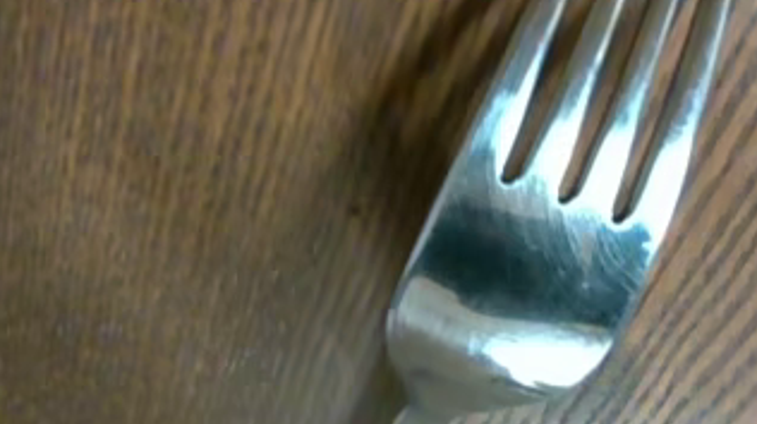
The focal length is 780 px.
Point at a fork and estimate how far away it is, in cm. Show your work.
Location: (533, 259)
Edges: (418, 242), (621, 335)
Size in the image = √((621 - 418)² + (335 - 242)²) = 223 px
Physical size ≈ 2.7 cm
Distance = focal length · physical size / size in the image = 780 · 2.7 / 223 = 9.4 cm
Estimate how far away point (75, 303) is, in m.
0.111
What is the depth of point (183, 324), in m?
0.113
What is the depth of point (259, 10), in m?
0.091
